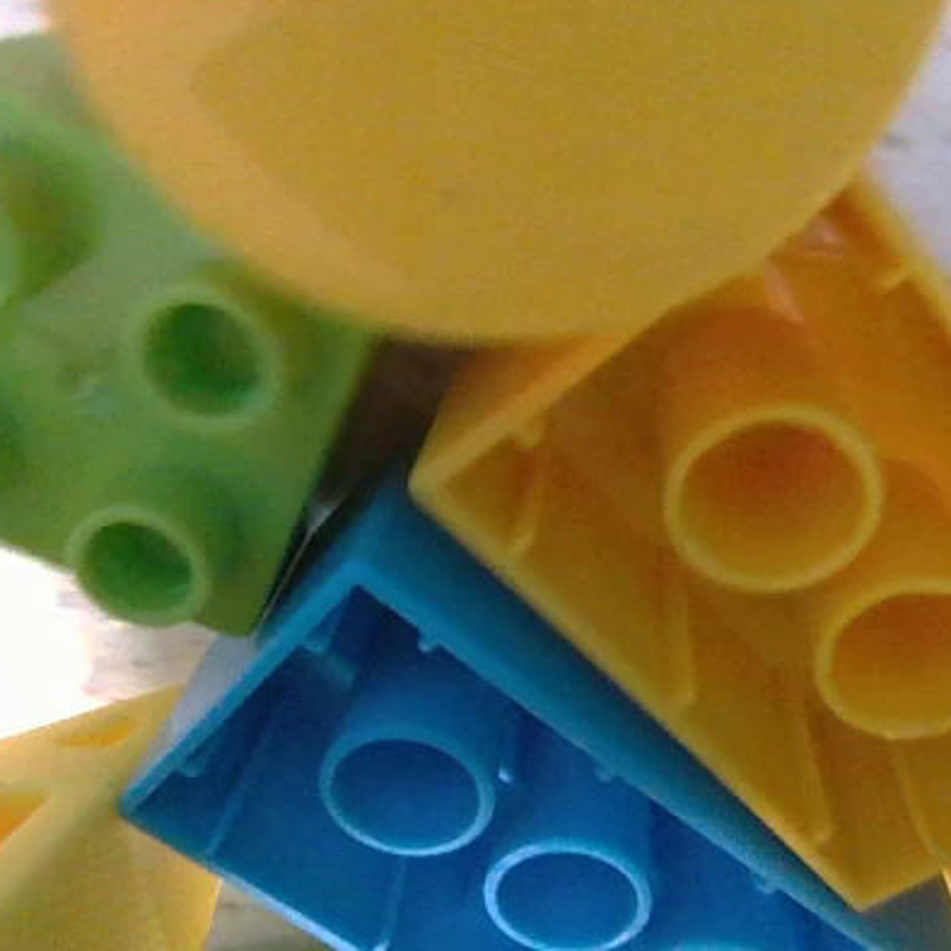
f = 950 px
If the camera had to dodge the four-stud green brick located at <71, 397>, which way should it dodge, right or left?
right
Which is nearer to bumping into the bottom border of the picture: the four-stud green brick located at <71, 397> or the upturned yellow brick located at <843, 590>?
the upturned yellow brick
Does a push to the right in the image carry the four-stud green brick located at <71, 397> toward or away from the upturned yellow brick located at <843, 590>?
toward
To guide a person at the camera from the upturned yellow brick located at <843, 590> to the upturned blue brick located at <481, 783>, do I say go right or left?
left
